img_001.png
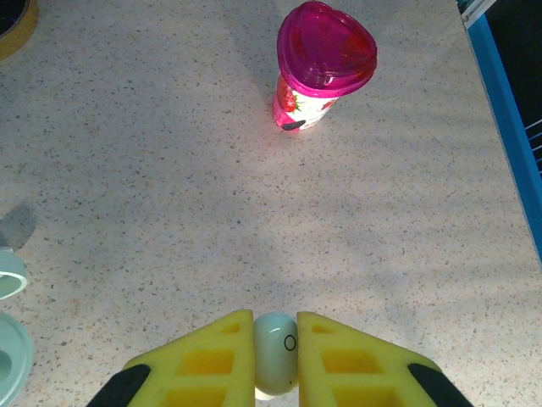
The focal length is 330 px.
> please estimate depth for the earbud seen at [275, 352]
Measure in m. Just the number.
0.085
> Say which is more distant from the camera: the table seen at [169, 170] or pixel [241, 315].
table seen at [169, 170]
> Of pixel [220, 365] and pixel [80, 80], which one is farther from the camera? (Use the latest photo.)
pixel [80, 80]
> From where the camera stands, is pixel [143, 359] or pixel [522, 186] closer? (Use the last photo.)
pixel [143, 359]
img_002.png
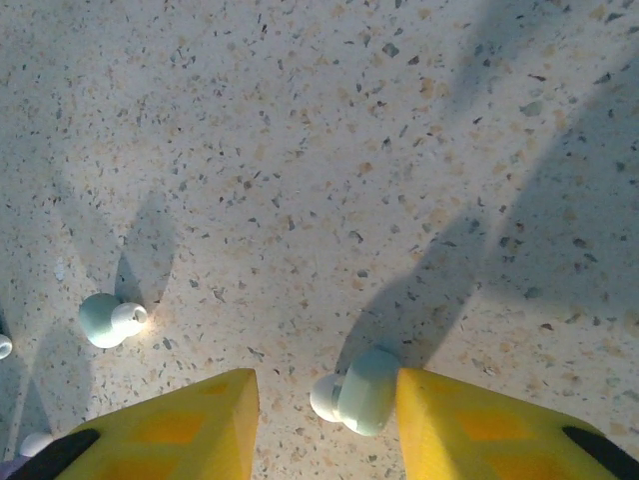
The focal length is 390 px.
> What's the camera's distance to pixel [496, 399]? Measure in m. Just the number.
0.073
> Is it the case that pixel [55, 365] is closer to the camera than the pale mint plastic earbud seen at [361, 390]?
No
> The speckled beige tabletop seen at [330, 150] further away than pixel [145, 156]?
No
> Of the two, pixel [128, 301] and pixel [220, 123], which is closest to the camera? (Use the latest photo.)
pixel [220, 123]
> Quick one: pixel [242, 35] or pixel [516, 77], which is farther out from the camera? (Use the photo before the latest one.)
pixel [516, 77]
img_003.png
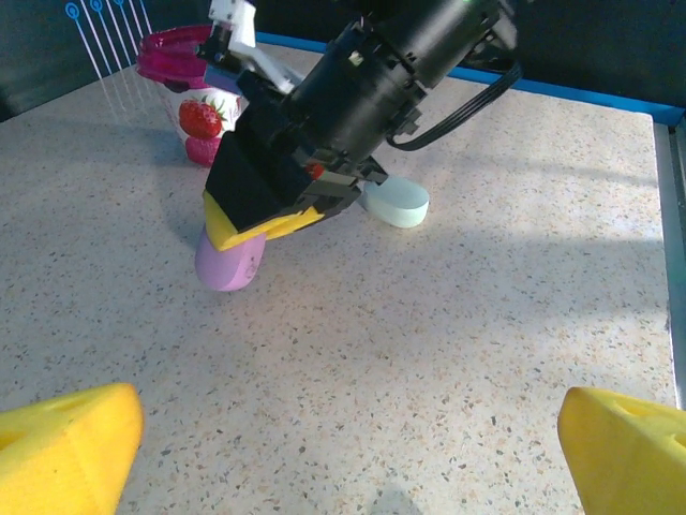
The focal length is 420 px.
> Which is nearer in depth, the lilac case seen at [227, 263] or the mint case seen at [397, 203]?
lilac case
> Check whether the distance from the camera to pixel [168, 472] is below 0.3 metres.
Yes
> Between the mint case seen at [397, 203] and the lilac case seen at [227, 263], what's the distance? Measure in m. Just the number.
0.149
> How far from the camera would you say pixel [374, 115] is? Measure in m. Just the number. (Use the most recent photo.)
0.213
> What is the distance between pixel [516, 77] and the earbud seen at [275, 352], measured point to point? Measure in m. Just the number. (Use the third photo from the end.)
0.639
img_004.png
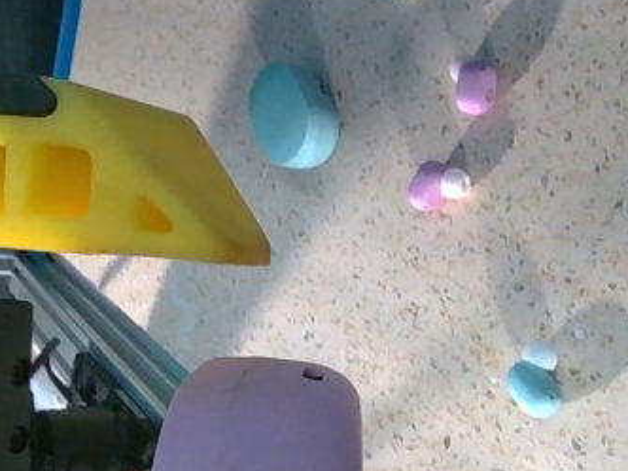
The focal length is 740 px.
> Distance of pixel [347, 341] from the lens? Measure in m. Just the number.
0.363
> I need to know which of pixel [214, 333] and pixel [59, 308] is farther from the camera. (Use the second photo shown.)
pixel [59, 308]
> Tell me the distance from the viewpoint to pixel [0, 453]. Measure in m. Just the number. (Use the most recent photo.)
0.162
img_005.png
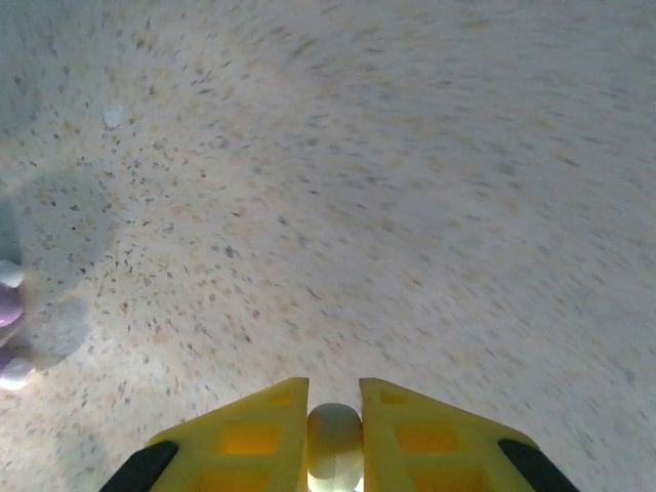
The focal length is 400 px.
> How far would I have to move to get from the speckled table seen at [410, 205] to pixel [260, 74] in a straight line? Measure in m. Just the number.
0.083
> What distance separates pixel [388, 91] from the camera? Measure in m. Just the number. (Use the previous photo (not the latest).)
0.353
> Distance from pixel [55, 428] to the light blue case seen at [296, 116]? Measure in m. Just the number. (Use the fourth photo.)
0.268
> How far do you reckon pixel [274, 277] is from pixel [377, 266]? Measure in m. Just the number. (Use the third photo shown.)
0.080
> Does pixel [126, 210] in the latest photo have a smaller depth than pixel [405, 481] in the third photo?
Yes
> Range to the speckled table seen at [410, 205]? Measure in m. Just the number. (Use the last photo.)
0.172
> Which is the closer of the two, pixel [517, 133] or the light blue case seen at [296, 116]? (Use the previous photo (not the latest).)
pixel [517, 133]
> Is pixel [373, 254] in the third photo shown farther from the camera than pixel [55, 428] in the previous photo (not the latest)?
No
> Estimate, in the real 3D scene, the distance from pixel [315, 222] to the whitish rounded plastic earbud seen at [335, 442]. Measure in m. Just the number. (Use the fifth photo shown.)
0.101
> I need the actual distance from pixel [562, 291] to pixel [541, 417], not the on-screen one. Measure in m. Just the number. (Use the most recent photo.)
0.059
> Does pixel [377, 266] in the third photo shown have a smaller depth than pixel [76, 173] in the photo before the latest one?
No
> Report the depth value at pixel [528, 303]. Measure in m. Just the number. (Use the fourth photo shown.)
0.288
